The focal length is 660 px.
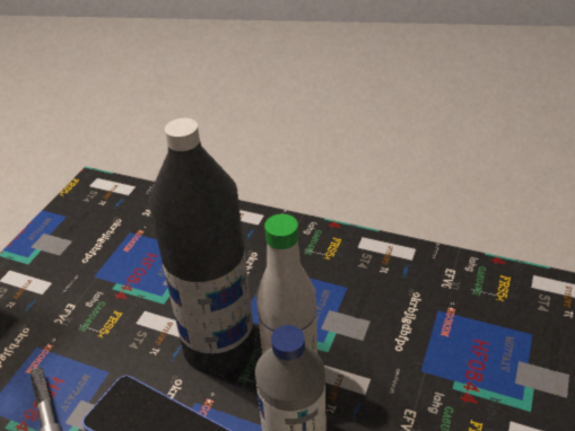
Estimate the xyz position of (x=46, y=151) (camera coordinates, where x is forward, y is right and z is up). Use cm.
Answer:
(263.9, -98.4, 26.1)

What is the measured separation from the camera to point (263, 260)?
2.947ft

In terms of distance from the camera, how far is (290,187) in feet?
7.84

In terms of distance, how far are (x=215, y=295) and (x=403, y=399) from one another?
0.24 metres

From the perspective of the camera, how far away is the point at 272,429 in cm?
64.3

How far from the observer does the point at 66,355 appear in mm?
786

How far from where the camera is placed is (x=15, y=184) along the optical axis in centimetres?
248.0

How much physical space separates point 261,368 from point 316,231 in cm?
34.8

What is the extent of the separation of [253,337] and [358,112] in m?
2.08

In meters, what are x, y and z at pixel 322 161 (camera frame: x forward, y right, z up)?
(2.499, 0.130, 0.202)

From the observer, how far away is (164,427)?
2.299ft

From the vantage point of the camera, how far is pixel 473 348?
77.7 cm

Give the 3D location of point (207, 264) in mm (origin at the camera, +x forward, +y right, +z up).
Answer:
(644, -79, -48)

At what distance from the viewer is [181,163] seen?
594 mm

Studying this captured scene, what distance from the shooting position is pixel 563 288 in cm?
84.1
